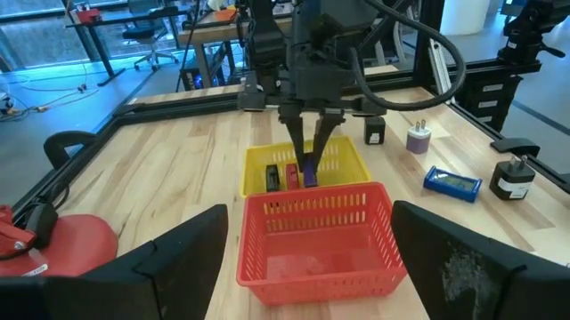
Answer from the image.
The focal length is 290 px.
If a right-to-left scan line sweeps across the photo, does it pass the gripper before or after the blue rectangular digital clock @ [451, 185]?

after

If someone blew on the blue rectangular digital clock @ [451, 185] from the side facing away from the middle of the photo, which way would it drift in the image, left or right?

left

